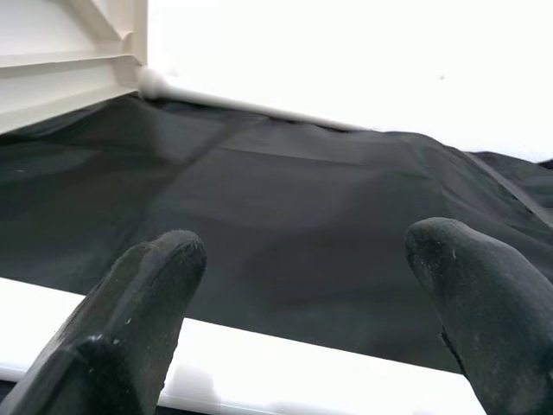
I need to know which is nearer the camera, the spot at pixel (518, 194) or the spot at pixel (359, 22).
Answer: spot at pixel (518, 194)
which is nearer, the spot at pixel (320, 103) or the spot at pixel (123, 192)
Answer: spot at pixel (123, 192)
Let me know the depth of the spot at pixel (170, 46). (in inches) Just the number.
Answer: 23.0
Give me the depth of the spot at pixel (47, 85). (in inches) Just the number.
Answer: 14.4
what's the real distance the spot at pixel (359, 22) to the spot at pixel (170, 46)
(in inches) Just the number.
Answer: 12.2
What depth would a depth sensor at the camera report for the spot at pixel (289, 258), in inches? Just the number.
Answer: 7.9
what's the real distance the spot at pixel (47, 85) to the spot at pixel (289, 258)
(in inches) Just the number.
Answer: 13.3
